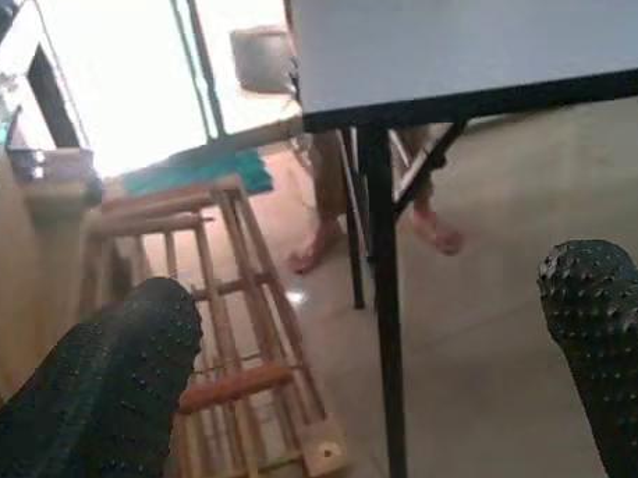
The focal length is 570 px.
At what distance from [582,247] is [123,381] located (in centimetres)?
7.2

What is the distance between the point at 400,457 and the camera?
678mm

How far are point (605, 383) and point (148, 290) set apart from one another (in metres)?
0.07

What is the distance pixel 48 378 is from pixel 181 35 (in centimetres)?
182.0

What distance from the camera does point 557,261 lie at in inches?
3.69

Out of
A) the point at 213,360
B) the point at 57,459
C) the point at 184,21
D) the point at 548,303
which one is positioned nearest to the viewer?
the point at 57,459

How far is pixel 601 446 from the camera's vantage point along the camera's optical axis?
8.0 cm

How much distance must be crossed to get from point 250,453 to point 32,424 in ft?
1.39

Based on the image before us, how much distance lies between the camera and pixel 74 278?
689 mm

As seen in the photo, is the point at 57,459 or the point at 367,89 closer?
the point at 57,459

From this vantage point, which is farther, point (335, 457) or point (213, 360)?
point (213, 360)

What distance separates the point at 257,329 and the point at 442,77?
31.5 cm

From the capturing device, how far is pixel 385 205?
0.49 metres

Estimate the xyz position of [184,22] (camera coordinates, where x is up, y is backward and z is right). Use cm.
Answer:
(64.4, -171.3, -40.2)

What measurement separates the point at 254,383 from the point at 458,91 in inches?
11.63

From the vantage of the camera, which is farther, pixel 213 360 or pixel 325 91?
pixel 213 360

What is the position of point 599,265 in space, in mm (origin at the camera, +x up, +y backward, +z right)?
(-4, -85, 43)

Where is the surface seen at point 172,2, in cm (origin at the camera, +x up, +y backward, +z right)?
(69.2, -168.0, -43.0)

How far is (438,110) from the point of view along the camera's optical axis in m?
0.43

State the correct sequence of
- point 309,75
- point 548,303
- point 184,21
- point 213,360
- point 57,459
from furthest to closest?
point 184,21 → point 213,360 → point 309,75 → point 548,303 → point 57,459

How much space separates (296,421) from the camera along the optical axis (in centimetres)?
47.9

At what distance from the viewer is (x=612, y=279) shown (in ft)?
0.27

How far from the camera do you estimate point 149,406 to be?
0.08 m
